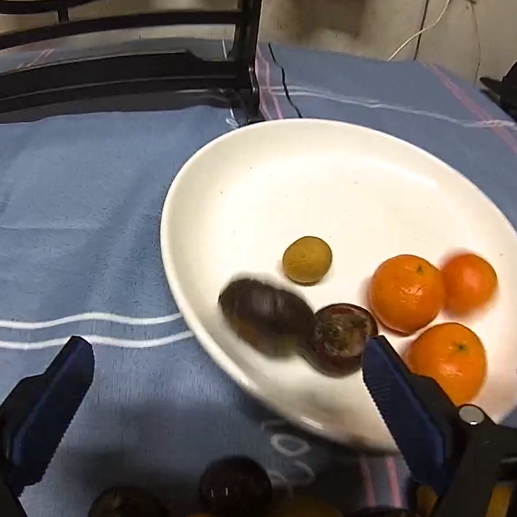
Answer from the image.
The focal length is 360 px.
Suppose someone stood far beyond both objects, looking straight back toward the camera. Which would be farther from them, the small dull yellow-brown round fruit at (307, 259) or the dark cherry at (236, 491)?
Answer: The dark cherry
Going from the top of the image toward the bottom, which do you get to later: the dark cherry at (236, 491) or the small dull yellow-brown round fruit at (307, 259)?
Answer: The dark cherry
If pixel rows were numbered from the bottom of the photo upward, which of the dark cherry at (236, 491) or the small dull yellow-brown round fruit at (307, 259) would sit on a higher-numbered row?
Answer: The small dull yellow-brown round fruit
